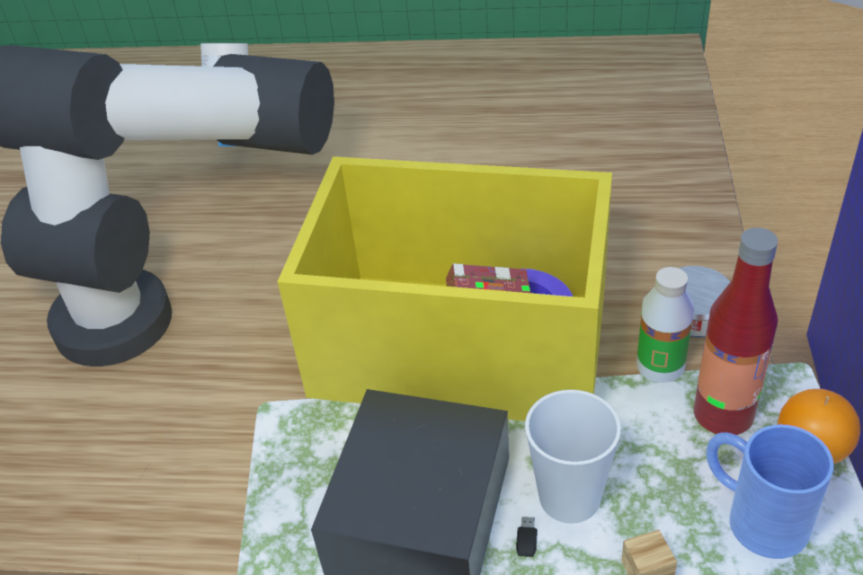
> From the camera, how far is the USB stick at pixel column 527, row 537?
894 mm
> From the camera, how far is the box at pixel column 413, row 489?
860 mm
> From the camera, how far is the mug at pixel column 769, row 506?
822 mm
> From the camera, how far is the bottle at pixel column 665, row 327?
968 mm
